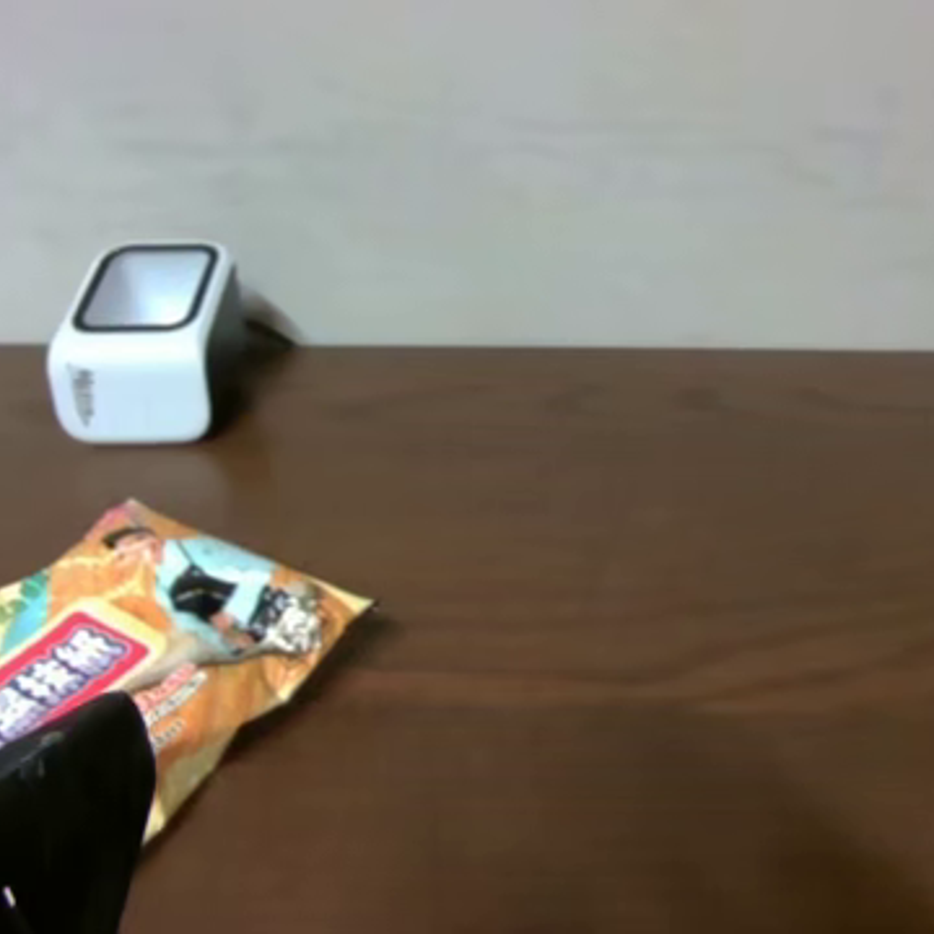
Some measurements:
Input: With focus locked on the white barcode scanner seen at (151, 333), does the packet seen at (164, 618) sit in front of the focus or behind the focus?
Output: in front of the focus
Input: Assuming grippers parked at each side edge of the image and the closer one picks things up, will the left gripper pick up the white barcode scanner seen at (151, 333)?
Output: yes
